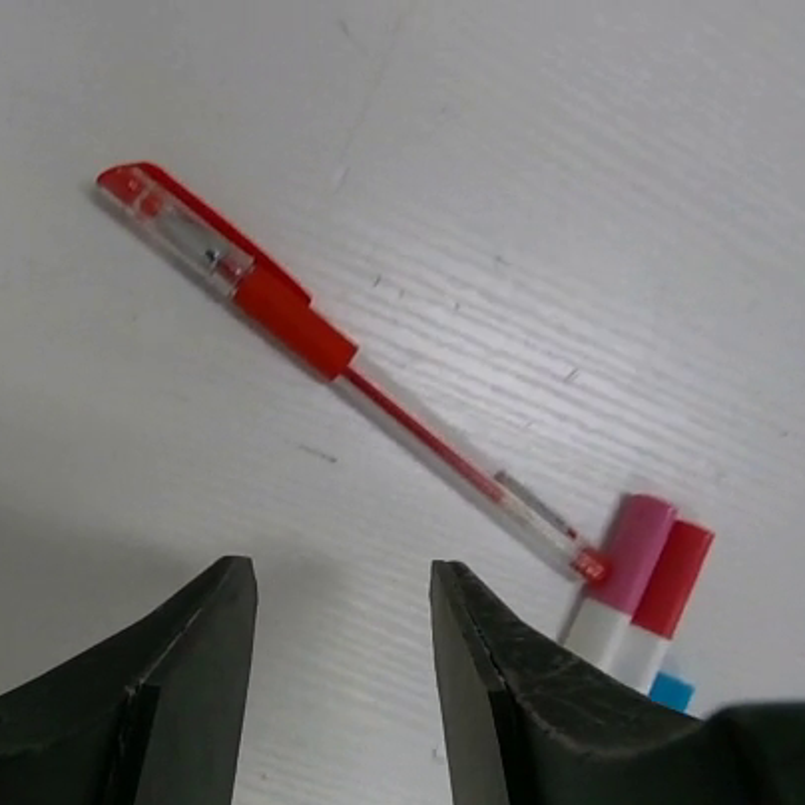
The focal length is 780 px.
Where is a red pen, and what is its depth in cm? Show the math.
Pixel: (158, 204)
Edges: (113, 169), (606, 570)
Size in the image = √((606 - 113)² + (570 - 169)²) = 635 px
True size ≈ 14.9 cm
Distance = focal length × true size / size in the image = 780 × 14.9 / 635 = 18.3 cm
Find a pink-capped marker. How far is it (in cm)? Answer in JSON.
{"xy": [646, 519], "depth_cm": 19.5}
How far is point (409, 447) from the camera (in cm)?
18.9
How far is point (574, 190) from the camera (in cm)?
19.3
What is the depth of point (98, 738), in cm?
6.8
